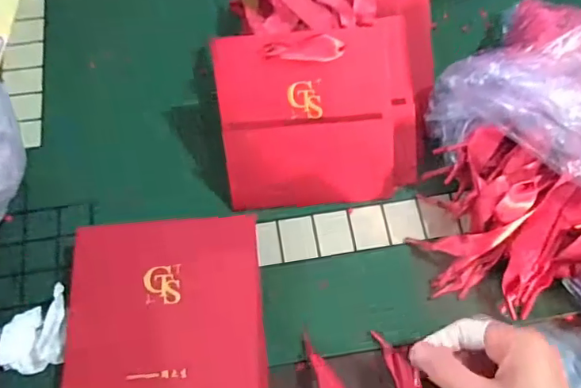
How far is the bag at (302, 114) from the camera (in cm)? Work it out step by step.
Opposite edges: (221, 129), (416, 106)
Real size: about 16.1 cm
Size in pixels = sqrt((416 - 221)^2 + (129 - 106)^2) = 196 px
Focal length: about 510 px
Distance from the camera = focal length * real size / size in pixels = 510 * 16.1 / 196 = 41.9 cm
